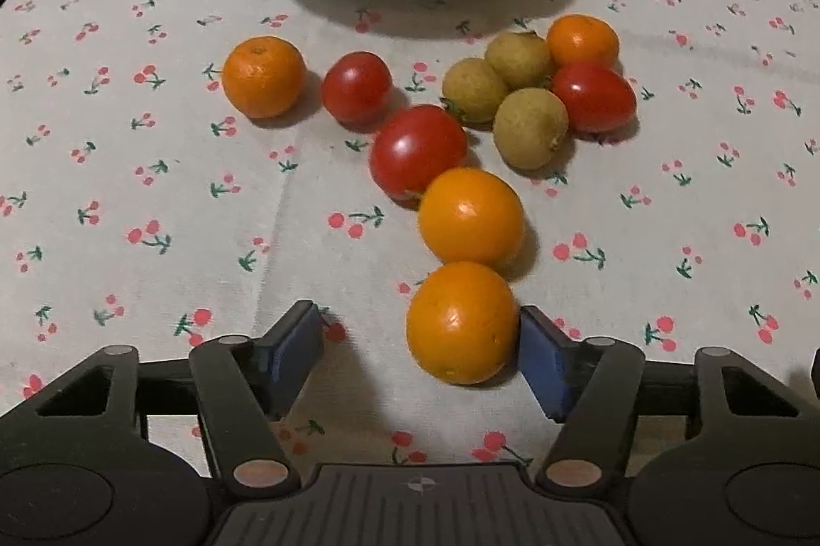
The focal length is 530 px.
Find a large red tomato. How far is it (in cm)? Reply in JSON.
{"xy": [418, 151], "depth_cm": 18.0}
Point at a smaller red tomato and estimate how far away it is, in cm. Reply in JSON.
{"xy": [356, 86], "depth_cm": 20.0}
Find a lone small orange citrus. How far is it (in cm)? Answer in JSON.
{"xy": [262, 76], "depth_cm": 19.8}
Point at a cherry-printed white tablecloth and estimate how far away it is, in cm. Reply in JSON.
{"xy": [67, 170], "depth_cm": 19.9}
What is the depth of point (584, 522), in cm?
5.2
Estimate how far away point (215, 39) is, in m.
0.243
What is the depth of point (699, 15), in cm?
26.5
